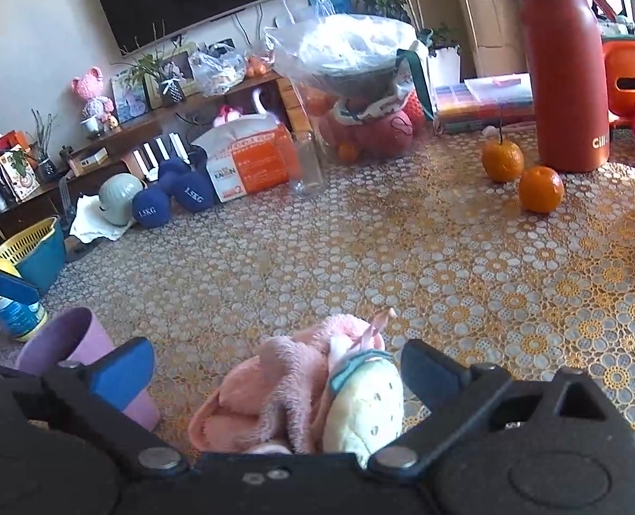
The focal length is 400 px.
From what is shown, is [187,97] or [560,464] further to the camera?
[187,97]

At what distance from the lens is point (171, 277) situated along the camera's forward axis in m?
0.47

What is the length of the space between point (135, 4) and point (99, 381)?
215.0cm

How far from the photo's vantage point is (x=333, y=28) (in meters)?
0.48

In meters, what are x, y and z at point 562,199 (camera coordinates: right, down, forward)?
(0.268, -0.060, 0.375)

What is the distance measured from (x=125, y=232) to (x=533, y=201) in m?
0.60

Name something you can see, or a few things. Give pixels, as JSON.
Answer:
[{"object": "towel", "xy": [266, 393]}, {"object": "mug", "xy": [72, 339]}]

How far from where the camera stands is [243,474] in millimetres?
54

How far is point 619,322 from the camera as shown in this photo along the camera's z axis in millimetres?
239

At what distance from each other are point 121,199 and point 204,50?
1.47 meters

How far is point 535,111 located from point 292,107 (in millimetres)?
1394

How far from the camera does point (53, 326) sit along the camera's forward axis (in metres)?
0.26

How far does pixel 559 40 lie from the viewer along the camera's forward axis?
333 millimetres

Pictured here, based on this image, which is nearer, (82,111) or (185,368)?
(185,368)

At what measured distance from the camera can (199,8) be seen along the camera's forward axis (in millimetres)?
1617

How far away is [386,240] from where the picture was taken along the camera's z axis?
1.343 ft

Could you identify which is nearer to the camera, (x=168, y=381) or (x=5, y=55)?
(x=168, y=381)

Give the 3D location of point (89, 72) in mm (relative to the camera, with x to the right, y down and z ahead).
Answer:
(-1246, -1031, 1796)
